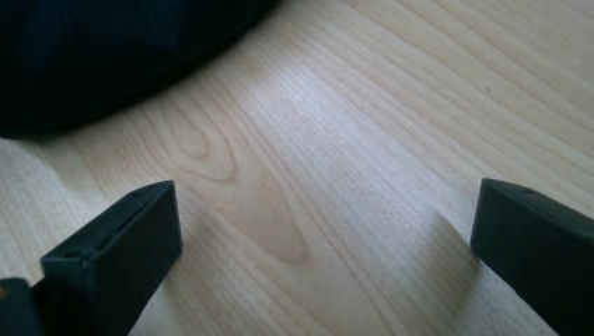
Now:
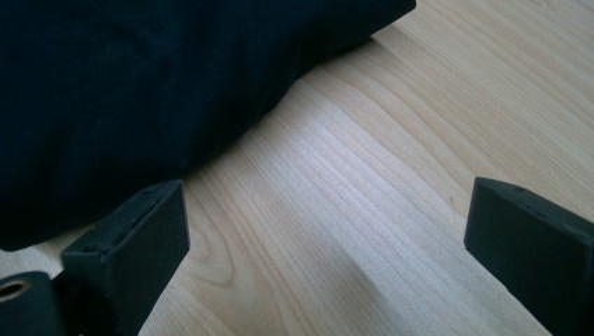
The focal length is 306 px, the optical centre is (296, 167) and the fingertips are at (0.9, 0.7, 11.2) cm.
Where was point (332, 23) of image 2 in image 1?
out of view
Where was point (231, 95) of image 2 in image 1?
out of view
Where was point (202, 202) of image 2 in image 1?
[199, 102]
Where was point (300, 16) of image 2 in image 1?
out of view
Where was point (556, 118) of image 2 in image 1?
out of view
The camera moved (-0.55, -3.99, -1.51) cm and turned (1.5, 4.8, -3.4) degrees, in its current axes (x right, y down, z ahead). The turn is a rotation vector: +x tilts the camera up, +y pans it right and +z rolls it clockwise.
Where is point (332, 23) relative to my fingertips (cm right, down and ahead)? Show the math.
Match in image 1: out of view, so can't triangulate
Estimated depth ≈ 14.3 cm
Right of the camera = (x − centre x) × depth ÷ focal length = (332 − 296) × 14.3 ÷ 306 = 1.7 cm
Down from the camera = (y − centre y) × depth ÷ focal length = (23 − 167) × 14.3 ÷ 306 = -6.7 cm
From the fingertips = (right, down, depth) − fingertips = (1.7, -6.7, 14.3) − (0.9, 0.7, 11.2) = (0.8, -7.4, 3.1) cm
If I closed now, would that point be between the fingertips? no
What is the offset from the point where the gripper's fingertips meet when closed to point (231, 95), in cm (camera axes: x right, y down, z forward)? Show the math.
Match in image 1: out of view, so can't triangulate
Estimated depth ≈ 12.0 cm
Right of the camera = (x − centre x) × depth ÷ focal length = (231 − 296) × 12.0 ÷ 306 = -2.5 cm
Down from the camera = (y − centre y) × depth ÷ focal length = (95 − 167) × 12.0 ÷ 306 = -2.8 cm
From the fingertips = (right, down, depth) − fingertips = (-2.5, -2.8, 12.0) − (0.9, 0.7, 11.2) = (-3.4, -3.5, 0.8) cm
If I closed now, would that point be between the fingertips? no
